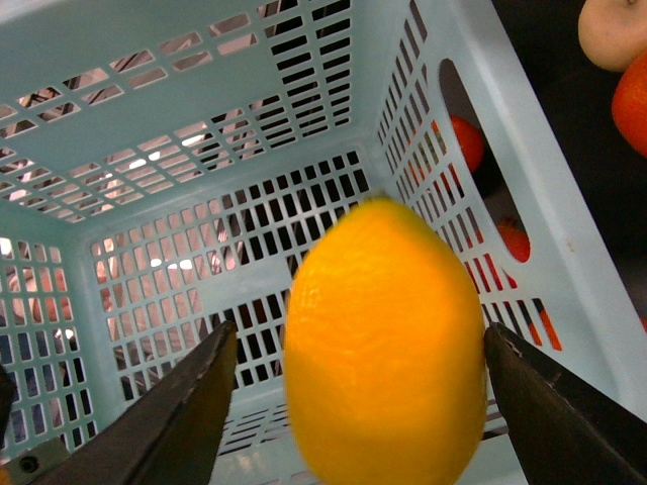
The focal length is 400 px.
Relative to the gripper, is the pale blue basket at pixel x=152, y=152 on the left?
yes
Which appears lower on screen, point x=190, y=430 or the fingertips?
In the frame, point x=190, y=430 appears lower than the fingertips.
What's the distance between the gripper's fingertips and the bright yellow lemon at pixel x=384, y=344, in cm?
1.2 centimetres away.
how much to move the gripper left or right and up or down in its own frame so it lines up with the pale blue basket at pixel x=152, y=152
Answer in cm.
Move 14.3 centimetres left and 2.3 centimetres down.
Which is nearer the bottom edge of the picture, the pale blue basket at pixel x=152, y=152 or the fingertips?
The fingertips are nearer the bottom of the picture than the pale blue basket at pixel x=152, y=152.
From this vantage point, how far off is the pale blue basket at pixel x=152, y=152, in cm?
The depth is 31.4 centimetres.
